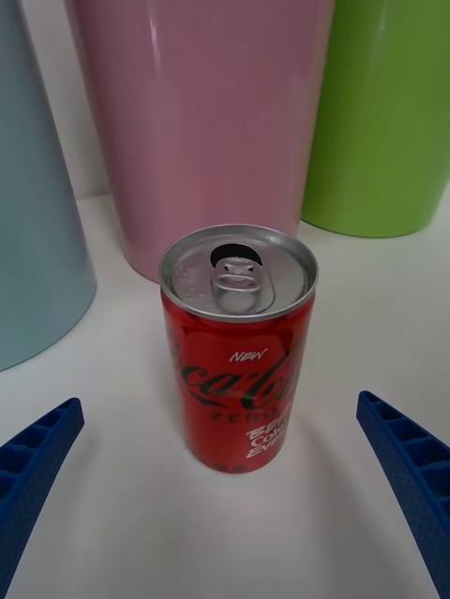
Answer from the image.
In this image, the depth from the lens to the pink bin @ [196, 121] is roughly 19.1 cm.
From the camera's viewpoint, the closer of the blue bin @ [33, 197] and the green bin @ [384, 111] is the blue bin.
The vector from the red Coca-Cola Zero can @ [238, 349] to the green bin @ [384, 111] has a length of 23.2 cm.
